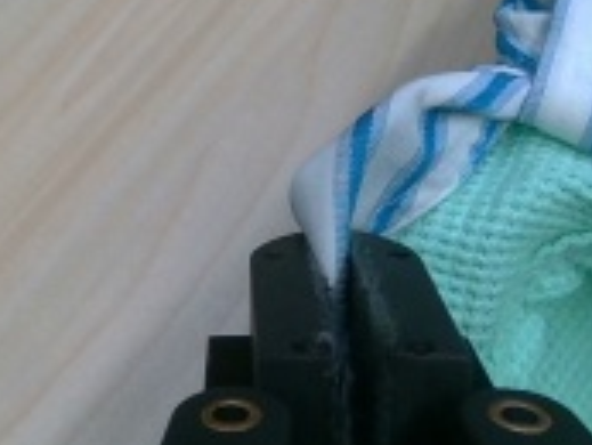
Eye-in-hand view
In the comparison between the blue-and-white hem at pixel (326,207) and the spot at pixel (258,176), the closer to the camera is the blue-and-white hem at pixel (326,207).
In camera coordinates, the spot at pixel (5,18) has a depth of 24.8 cm.
A straight line from the blue-and-white hem at pixel (326,207) to the spot at pixel (46,433) would be 11.2 cm long.
